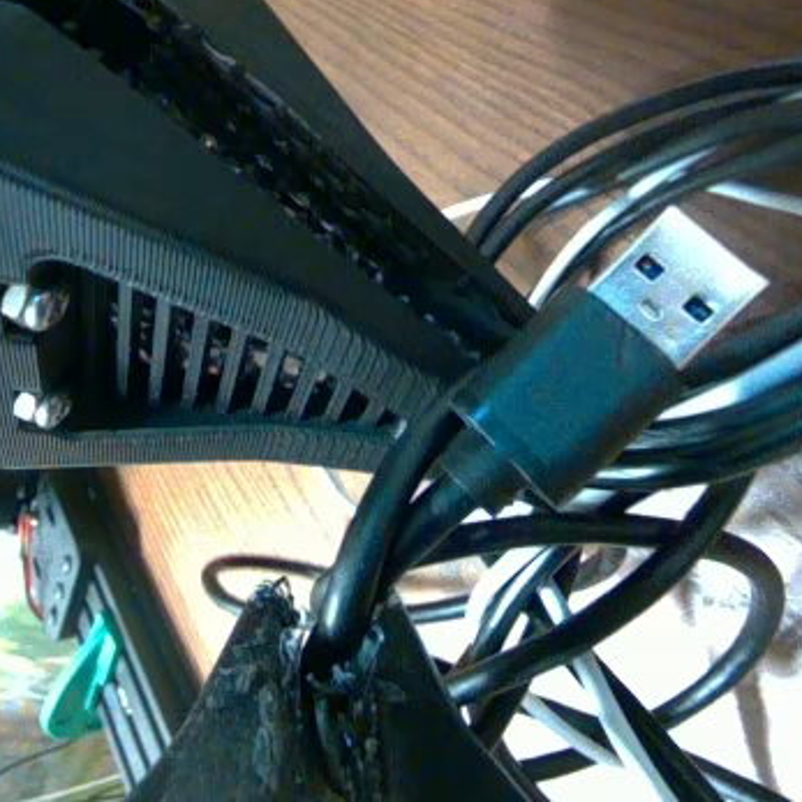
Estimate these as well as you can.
**Question:** At what distance from the camera does the black USB plug @ [578, 384] appear (inches)? Round it.
**Answer:** 3 inches.

**Question:** would the black USB plug @ [578, 384] be more than 1.1 inches across
Yes or no?
**Answer:** No.

